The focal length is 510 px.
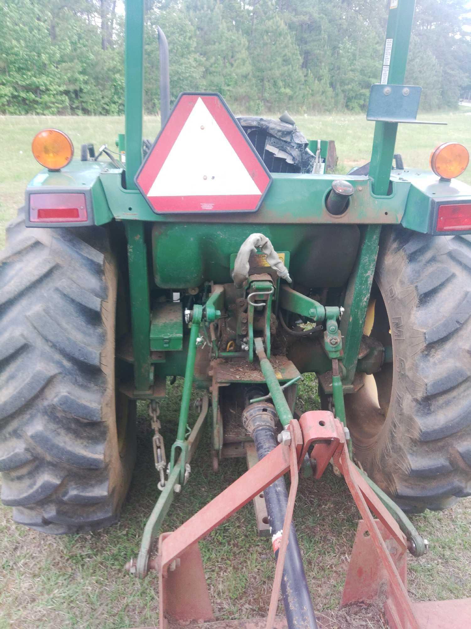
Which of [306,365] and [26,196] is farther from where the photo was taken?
[306,365]

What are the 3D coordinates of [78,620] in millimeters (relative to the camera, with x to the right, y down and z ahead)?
(-584, 1132, 1880)

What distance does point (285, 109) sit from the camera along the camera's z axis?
18.5 ft

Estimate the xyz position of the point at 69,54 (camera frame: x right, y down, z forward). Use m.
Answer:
(-6.70, -10.47, 20.42)

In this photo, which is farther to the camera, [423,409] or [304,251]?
[304,251]

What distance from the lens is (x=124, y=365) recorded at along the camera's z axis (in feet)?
8.09

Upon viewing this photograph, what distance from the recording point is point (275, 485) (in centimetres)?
148

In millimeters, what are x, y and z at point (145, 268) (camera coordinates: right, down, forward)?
(-359, -185, 2021)

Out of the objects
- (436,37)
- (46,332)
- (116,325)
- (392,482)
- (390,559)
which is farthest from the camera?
(436,37)

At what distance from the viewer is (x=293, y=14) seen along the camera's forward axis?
4.46 m

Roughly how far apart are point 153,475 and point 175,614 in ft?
2.98

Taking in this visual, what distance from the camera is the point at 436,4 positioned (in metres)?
6.98

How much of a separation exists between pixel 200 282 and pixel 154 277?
20 cm

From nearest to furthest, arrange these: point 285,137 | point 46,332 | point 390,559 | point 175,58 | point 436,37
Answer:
1. point 390,559
2. point 46,332
3. point 285,137
4. point 175,58
5. point 436,37

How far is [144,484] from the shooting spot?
2473 mm

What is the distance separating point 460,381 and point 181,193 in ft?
3.87

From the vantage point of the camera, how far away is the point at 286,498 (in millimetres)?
1459

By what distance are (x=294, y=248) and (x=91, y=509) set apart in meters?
1.29

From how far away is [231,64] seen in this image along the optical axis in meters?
5.59

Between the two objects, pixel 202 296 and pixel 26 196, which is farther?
pixel 202 296

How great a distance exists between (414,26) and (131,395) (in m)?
8.86

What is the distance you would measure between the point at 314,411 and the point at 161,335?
1068 mm

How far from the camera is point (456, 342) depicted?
1.80m
